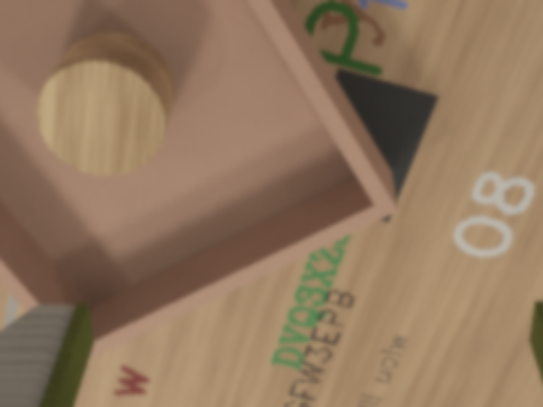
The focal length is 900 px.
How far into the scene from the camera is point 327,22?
10.52 inches

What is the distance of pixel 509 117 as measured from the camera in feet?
0.92

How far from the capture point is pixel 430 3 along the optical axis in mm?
263

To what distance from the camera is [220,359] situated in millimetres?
333

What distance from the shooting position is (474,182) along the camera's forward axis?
0.29m

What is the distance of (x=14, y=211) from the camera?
0.30 meters

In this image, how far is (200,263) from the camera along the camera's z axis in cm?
30.1

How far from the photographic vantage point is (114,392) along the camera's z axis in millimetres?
343
